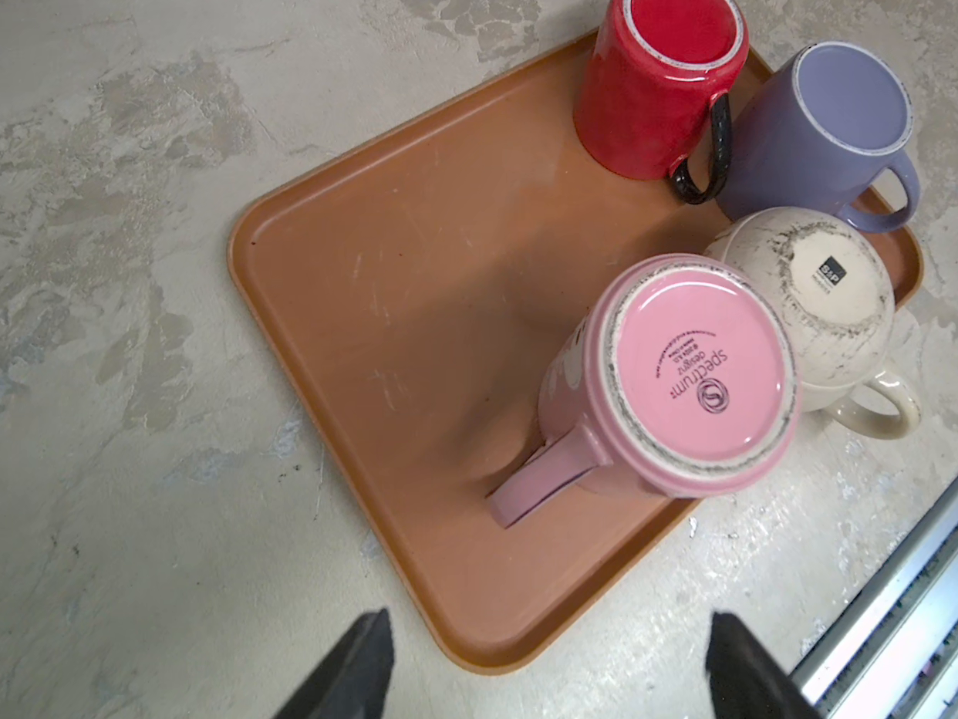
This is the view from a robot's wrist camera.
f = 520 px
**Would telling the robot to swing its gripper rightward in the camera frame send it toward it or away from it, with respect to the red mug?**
toward it

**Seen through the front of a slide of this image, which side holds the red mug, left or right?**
right

